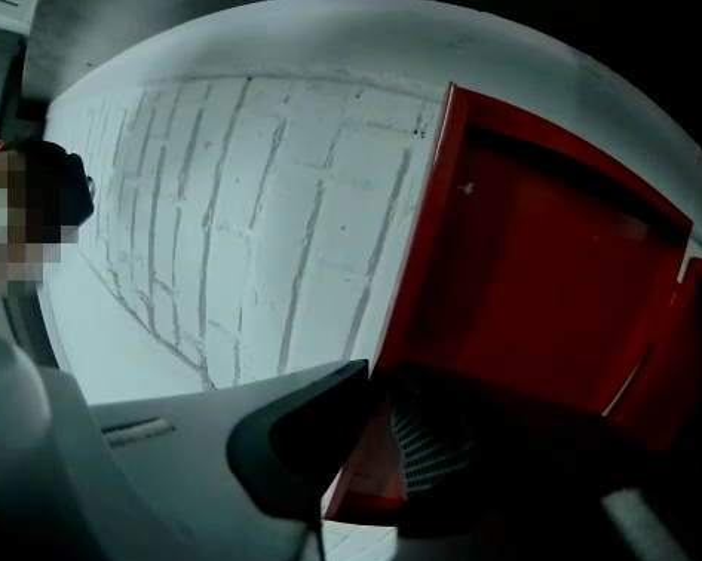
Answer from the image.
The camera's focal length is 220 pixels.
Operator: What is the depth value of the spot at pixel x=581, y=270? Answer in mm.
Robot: Approx. 94 mm.
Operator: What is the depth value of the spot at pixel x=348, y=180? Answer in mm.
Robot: Approx. 177 mm.
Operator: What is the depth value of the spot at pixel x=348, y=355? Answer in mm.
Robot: Approx. 219 mm.
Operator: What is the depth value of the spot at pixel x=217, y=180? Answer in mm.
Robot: Approx. 216 mm.
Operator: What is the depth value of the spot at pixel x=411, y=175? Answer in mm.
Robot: Approx. 161 mm.
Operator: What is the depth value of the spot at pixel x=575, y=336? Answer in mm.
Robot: Approx. 102 mm.
